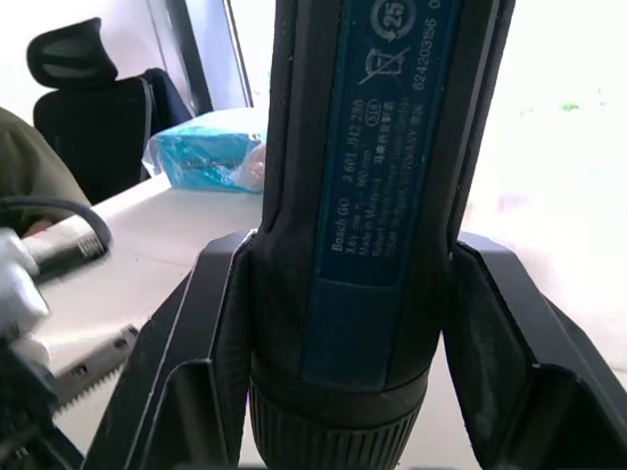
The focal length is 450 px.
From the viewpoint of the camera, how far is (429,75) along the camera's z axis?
60 mm

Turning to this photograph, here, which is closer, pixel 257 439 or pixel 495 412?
pixel 495 412

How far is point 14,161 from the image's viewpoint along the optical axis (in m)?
0.798

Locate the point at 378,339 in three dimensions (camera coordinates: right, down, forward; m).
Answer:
(0.011, 0.017, 0.075)

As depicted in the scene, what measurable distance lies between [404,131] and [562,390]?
0.040 meters

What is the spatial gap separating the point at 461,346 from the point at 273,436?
4.1 centimetres

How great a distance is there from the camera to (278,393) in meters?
0.083

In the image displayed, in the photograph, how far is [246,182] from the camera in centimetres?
50.8

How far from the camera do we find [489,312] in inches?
2.62

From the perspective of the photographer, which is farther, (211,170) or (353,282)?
(211,170)

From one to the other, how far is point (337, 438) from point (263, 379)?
0.057 ft

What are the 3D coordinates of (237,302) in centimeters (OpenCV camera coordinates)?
(-1.2, 1.1, 7.2)

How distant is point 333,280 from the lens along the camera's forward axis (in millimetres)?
71

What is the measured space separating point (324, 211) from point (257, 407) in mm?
47

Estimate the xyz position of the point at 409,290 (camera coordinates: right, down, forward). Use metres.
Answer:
(0.015, 0.009, 0.072)

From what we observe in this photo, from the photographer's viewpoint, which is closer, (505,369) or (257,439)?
(505,369)

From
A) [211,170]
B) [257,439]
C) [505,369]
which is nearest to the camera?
[505,369]

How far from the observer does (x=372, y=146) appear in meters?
0.063

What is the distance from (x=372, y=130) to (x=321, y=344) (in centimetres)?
3.7

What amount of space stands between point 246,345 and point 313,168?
0.034m

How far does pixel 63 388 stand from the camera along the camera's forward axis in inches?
7.03

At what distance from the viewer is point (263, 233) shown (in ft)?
0.255

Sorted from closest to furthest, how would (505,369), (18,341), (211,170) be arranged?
(505,369) < (18,341) < (211,170)
